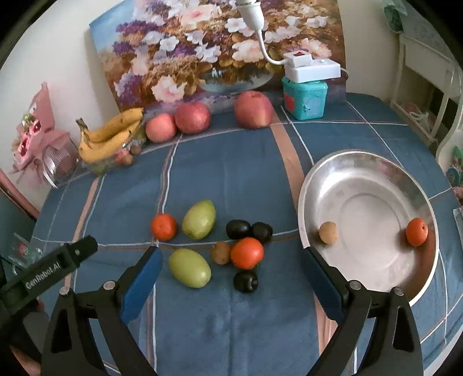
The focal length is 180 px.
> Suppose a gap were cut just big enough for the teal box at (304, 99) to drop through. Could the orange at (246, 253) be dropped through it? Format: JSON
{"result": "yes"}
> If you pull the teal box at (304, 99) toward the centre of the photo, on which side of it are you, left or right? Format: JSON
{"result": "left"}
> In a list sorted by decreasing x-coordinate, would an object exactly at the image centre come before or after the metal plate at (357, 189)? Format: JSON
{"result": "after"}
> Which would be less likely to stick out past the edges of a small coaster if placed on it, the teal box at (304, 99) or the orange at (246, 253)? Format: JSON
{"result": "the orange"}
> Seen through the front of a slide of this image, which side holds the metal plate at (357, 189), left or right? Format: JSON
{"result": "right"}
